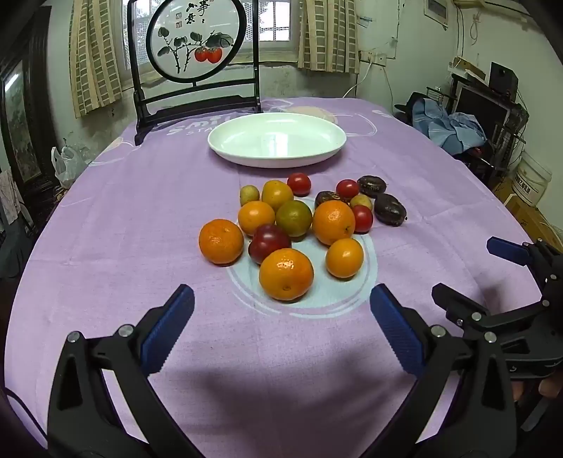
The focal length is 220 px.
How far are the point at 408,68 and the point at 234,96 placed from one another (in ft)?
4.217

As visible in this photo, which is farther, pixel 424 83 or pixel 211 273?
pixel 424 83

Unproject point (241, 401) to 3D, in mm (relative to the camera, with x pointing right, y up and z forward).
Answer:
(-29, -126, 113)

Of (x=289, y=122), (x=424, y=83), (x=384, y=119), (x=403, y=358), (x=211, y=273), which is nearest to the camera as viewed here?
(x=403, y=358)

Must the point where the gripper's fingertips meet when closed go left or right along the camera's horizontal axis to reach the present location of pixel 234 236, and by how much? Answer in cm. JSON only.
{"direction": "left", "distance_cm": 4.3}

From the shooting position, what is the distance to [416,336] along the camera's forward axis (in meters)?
0.061

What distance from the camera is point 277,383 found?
12.6 centimetres

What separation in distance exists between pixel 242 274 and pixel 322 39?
1.058 m

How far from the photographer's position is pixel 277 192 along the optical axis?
24.3 centimetres

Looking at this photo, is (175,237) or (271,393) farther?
(175,237)

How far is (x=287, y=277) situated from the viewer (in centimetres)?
15.8

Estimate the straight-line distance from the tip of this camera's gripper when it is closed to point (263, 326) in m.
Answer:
0.058

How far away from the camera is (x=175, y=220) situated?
0.248 metres

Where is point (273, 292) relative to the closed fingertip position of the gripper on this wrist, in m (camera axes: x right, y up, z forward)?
(-0.006, -0.019, 0.033)

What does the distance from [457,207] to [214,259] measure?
1.172ft

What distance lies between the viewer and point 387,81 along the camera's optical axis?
1056 mm

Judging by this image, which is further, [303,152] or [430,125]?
[430,125]

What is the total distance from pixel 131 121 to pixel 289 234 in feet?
4.258

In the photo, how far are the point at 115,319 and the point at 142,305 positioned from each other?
0.037 m

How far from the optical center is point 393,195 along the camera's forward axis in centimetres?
28.8

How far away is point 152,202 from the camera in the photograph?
0.272 metres

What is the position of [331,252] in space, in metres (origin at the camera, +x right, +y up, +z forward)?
(0.044, -0.025, 0.186)

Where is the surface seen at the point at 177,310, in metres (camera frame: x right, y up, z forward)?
(-0.048, -0.040, 0.086)

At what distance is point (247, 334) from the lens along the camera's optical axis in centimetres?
15.4

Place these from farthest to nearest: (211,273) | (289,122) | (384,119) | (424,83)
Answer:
1. (424,83)
2. (384,119)
3. (289,122)
4. (211,273)

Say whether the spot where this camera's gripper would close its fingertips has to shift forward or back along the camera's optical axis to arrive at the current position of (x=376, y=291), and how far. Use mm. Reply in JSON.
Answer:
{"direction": "back", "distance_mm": 29}

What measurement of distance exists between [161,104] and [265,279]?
124.4 centimetres
